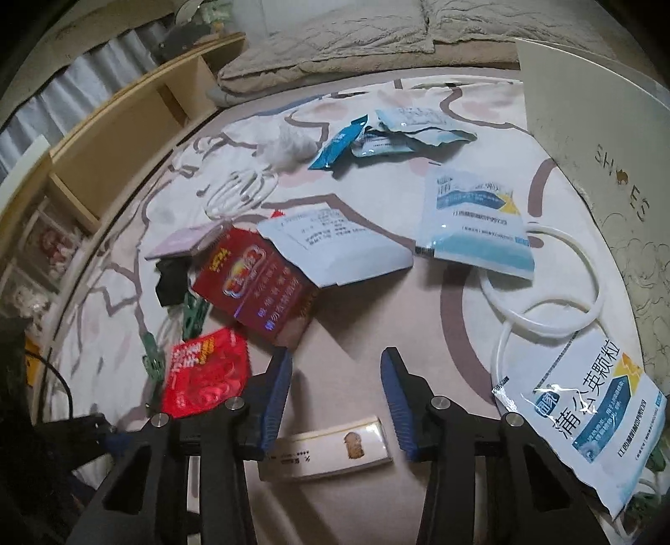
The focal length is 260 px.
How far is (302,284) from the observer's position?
0.13 meters

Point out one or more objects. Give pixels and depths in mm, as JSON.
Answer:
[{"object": "small white box", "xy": [327, 449], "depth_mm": 95}]

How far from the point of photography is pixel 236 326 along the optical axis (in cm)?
16.2

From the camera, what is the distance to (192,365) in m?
0.14

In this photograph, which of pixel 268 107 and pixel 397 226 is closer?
pixel 397 226

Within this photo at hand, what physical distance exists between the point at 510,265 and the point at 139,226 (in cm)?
49.0

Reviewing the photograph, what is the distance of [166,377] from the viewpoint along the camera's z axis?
152 millimetres

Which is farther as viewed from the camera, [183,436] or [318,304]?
[318,304]

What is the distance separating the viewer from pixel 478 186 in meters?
0.14

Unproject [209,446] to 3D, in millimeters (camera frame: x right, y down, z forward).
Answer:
(-35, 43, 55)

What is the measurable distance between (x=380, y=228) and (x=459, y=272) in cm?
6.5

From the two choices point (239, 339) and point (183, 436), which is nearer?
point (183, 436)

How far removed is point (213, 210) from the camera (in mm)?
281

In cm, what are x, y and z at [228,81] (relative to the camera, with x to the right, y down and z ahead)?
(-37.7, -71.5, 61.8)

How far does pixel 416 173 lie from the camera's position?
193mm

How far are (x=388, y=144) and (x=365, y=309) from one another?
0.17 m

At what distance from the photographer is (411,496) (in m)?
0.08

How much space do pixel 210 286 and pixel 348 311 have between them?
9.2cm
